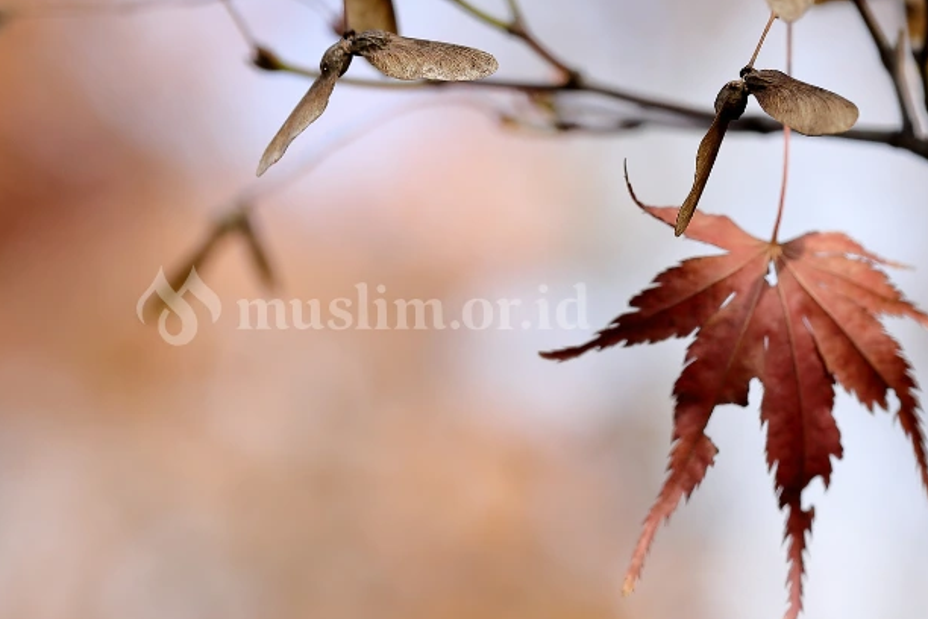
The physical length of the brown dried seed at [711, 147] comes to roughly 1.8 centimeters.
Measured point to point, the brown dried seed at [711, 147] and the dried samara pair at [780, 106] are 0.8 centimeters apart.
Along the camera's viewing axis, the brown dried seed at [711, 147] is 11.5 centimeters out.
